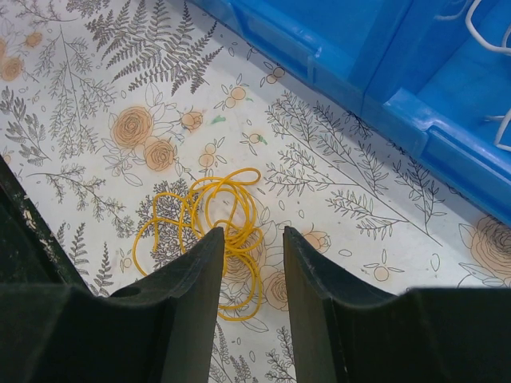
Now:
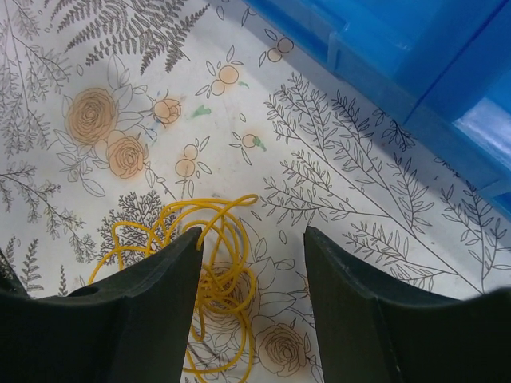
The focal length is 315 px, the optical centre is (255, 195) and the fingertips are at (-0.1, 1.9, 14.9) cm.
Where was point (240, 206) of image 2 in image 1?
[249, 185]
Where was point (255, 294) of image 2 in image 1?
[262, 249]
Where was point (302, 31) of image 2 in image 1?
[290, 59]
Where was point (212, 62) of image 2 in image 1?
[226, 85]
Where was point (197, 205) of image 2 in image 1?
[216, 186]
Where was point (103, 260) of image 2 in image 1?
[139, 234]
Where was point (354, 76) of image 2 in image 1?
[325, 85]
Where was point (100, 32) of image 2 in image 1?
[140, 67]
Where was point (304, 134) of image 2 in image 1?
[294, 131]
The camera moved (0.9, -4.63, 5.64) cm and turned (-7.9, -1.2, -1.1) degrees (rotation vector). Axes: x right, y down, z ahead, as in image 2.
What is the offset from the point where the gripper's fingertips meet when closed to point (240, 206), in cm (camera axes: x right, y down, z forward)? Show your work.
Match in image 1: (249, 185)
Lens distortion: small
Corrected for the turn = (249, 185) rotated by (7.9, 1.2, 1.1) degrees = (256, 141)
Disparity in y = 141 - 206 = -65 px
Pixels from centre = 141 - 195 = -54 px
Depth = (focal length · move down - pixels from centre · move ahead) / disparity = (315 · (-4.63) - (-54) · 5.64) / (-65) = (-1458.45 - (-304.56)) / (-65) = -1153.89 / (-65) = 17.8 cm
Right of the camera = (x - centre x) · depth / focal length = (240 - 255) · 17.8 / 315 = -0.8 cm
Down from the camera = (y - centre y) · depth / focal length = (206 - 195) · 17.8 / 315 = 0.6 cm
From the fingertips = (right, down, depth) - fingertips = (-0.8, 0.6, 17.8) - (-0.1, 1.9, 14.9) = (-0.7, -1.3, 2.9) cm
Is that point where the fingertips would close? no
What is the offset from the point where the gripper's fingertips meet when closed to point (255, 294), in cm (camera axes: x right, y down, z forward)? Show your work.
Match in image 1: (262, 249)
Lens distortion: small
Corrected for the turn = (262, 249) rotated by (7.9, 1.2, 1.1) degrees = (268, 205)
Disparity in y = 205 - 294 = -89 px
Pixels from centre = 205 - 195 = 10 px
Depth = (focal length · move down - pixels from centre · move ahead) / disparity = (315 · (-4.63) - 10 · 5.64) / (-89) = (-1458.45 - 56.4) / (-89) = -1514.85 / (-89) = 17.0 cm
Right of the camera = (x - centre x) · depth / focal length = (255 - 255) · 17.0 / 315 = 0.0 cm
Down from the camera = (y - centre y) · depth / focal length = (294 - 195) · 17.0 / 315 = 5.3 cm
From the fingertips = (right, down, depth) - fingertips = (0.0, 5.3, 17.0) - (-0.1, 1.9, 14.9) = (0.1, 3.4, 2.1) cm
Is that point where the fingertips would close? no
